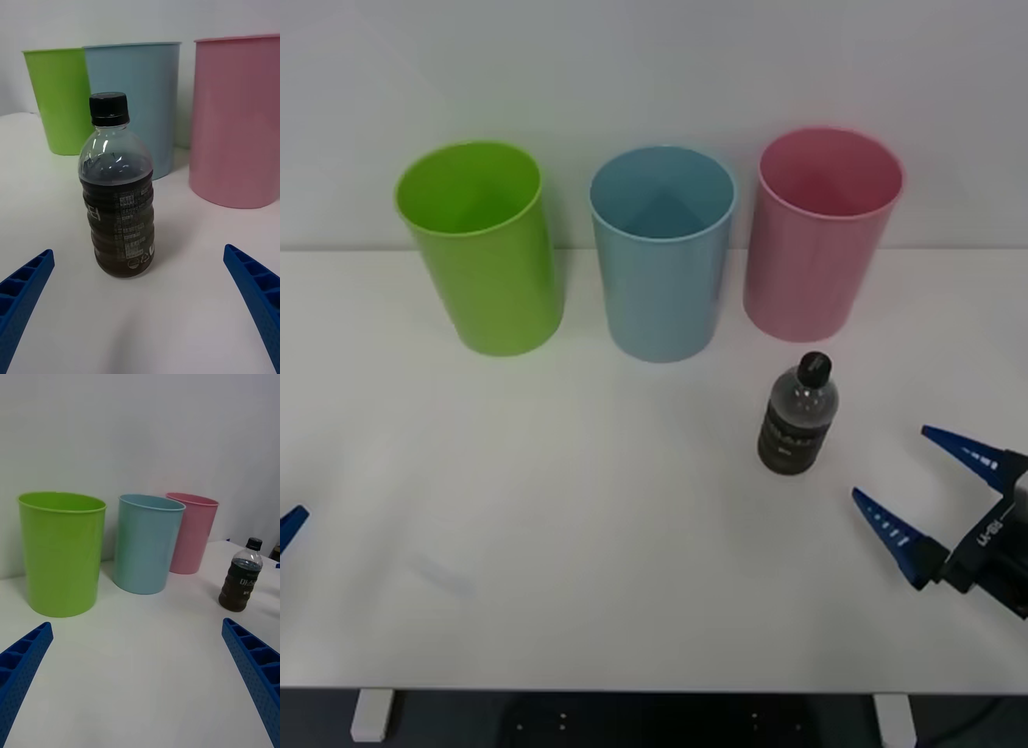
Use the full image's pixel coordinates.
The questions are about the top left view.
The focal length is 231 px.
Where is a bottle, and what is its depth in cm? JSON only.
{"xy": [119, 193], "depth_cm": 19.1}
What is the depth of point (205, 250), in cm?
27.8
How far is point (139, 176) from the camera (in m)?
0.19
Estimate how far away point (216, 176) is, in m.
0.34
